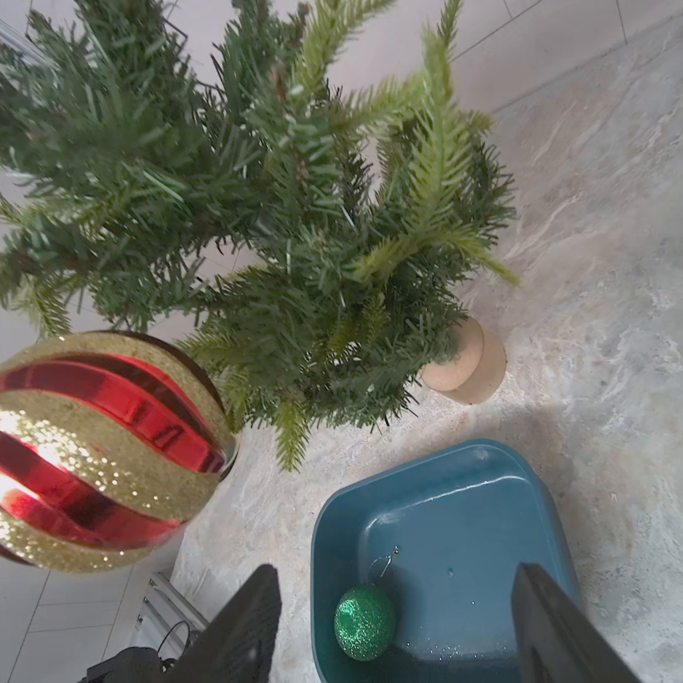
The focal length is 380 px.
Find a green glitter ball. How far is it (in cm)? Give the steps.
Pixel: (363, 613)
Endpoints: (335, 626), (395, 620)
Size in the image = √((395 − 335)² + (626 − 620)²) = 60 px
Actual size ≈ 5.7 cm
Distance = focal length × actual size / size in the image = 380 × 5.7 / 60 = 36.1 cm
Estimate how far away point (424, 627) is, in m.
0.36
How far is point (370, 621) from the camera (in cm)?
35.1
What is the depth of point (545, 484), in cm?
30.2
